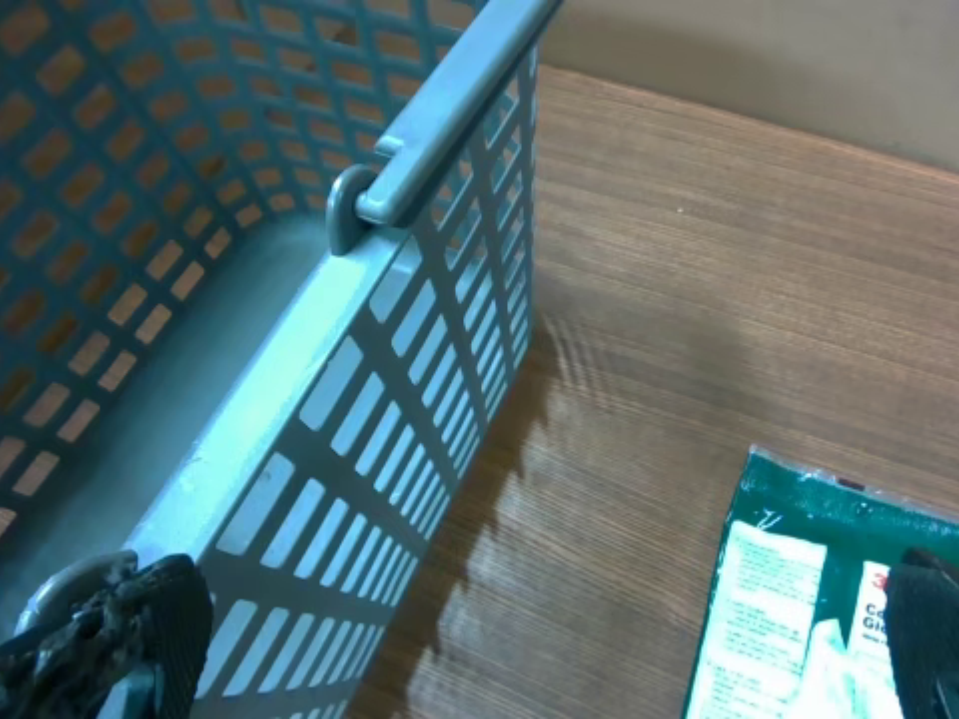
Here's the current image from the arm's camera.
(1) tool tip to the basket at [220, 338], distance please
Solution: around 40.6 cm
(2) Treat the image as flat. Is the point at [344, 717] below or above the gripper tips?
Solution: below
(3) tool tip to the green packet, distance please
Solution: around 30.9 cm
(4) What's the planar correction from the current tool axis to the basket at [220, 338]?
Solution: left by 22.1 cm, then down by 10.4 cm
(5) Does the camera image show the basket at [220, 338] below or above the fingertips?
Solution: above
